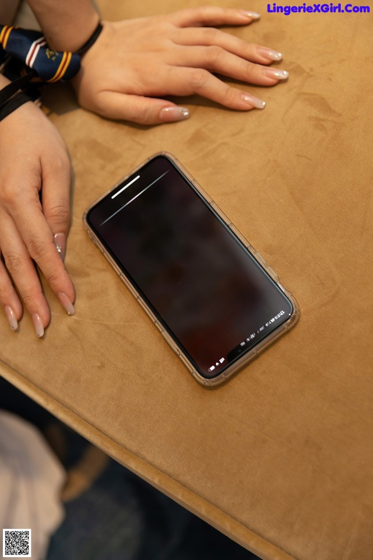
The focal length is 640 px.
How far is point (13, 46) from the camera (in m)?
0.45
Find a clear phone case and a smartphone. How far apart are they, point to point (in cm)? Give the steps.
Clear phone case: pixel (149, 311), depth ≈ 40.9 cm
Smartphone: pixel (190, 269), depth ≈ 41.3 cm
Offset across the image ≈ 3.7 cm
Depth offset = 41.3 - 40.9 = 0.4 cm
Distance = sqrt(offset across the image^2 + depth offset^2) = sqrt(3.7^2 + 0.4^2) = 3.7 cm
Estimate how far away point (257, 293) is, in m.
0.40
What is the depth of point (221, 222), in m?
0.42
